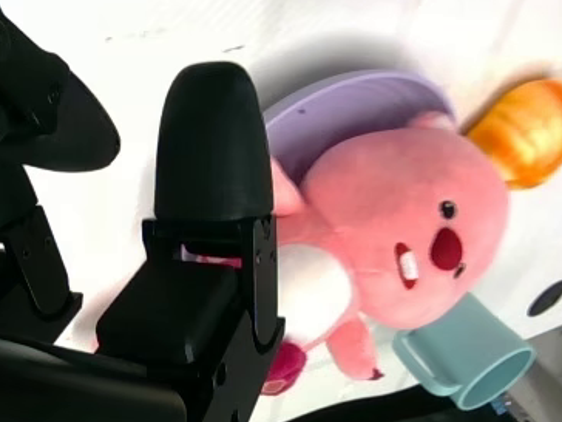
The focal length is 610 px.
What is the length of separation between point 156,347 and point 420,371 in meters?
0.443

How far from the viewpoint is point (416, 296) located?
33.6cm

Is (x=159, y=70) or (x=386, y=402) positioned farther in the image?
(x=386, y=402)

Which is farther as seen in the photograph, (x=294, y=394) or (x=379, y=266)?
(x=294, y=394)

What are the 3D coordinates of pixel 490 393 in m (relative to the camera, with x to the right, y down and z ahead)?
(0.179, 0.158, 0.541)

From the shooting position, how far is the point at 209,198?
0.119 metres

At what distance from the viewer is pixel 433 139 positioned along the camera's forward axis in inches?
13.58

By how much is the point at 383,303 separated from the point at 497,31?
0.624 ft

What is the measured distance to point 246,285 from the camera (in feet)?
0.400

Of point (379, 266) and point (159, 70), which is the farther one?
point (379, 266)

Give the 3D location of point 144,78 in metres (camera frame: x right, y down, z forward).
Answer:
(-0.065, -0.063, 0.288)

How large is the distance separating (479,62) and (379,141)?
117mm

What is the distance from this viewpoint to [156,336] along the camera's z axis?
10.2 centimetres

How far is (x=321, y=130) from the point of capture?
367 mm

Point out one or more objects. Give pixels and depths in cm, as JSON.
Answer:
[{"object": "doll", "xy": [403, 231], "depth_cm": 32.2}, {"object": "plate", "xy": [343, 99], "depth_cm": 35.6}]

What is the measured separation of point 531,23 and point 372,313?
21.7 cm

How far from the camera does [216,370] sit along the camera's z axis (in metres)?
0.105

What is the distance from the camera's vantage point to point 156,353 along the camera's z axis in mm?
101
